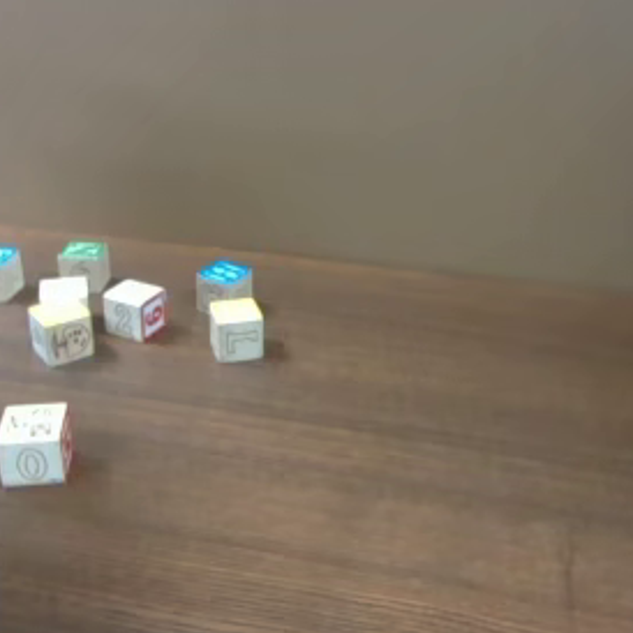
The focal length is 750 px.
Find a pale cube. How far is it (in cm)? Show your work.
Pixel: (31, 440)
Edges: (32, 404), (36, 482)
Size in pixels = √((36 - 32)² + (482 - 404)²) = 78 px
Actual size ≈ 3.8 cm
Depth = focal length × actual size / size in pixels = 750 × 3.8 / 78 = 36.5 cm
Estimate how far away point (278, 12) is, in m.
0.571
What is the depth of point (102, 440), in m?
0.407
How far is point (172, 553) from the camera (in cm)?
33.6
